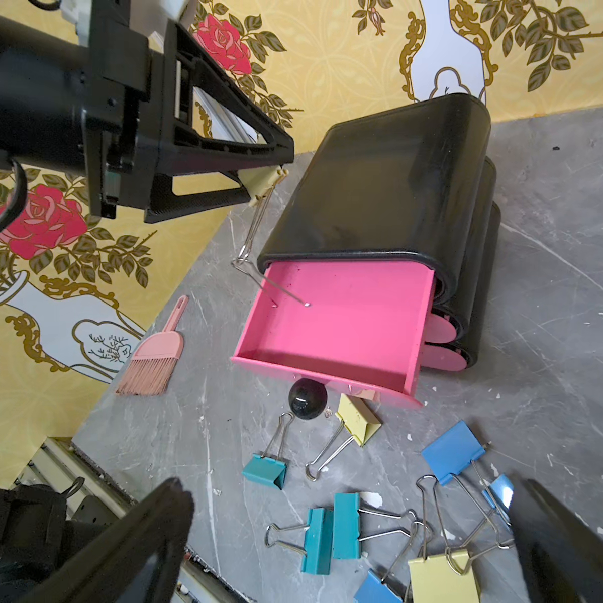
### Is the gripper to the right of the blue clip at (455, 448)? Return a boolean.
False

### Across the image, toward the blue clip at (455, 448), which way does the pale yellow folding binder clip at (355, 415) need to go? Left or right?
Right

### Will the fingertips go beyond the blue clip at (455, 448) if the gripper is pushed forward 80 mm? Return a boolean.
False

